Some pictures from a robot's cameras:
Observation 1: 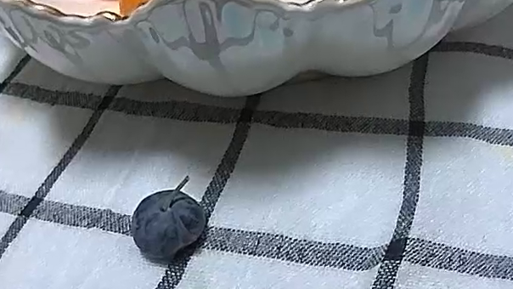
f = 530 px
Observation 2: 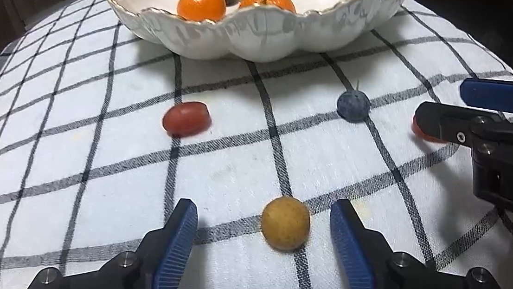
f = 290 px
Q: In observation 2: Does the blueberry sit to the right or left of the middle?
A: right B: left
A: A
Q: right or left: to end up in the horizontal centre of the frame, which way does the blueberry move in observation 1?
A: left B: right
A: B
